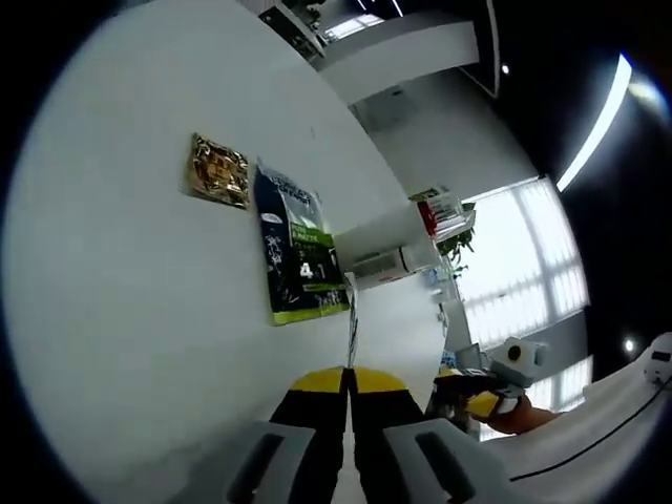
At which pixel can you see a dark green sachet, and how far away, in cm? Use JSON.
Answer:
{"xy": [302, 259], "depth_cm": 20.7}

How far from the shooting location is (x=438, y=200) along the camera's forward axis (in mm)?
225

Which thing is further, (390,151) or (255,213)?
(390,151)

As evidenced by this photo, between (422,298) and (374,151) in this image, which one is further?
(374,151)

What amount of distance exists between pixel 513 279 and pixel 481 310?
0.516 metres

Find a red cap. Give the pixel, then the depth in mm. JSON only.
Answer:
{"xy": [428, 218], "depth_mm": 223}

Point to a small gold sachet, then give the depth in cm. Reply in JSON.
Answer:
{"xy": [218, 171], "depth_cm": 14.4}

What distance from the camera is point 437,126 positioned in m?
2.312

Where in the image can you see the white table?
(137, 315)

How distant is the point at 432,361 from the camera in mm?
641

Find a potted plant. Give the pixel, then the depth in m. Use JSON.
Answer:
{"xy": [458, 242], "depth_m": 1.021}

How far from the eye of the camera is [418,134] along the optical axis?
2425 millimetres

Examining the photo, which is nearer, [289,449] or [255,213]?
[289,449]

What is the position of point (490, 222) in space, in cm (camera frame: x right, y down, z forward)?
(164.5, -49.8, 209.2)

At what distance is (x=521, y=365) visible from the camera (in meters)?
0.211

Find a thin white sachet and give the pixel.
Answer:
[353,320]

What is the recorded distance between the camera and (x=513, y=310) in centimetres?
189.8

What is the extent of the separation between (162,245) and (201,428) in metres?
0.111

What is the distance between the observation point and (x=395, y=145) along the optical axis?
256.4cm

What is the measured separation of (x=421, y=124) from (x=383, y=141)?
1.924 ft

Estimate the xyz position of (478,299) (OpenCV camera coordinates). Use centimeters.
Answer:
(145.4, 36.9, 210.6)

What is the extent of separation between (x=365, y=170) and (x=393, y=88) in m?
3.131

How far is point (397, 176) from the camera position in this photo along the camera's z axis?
8.369 feet
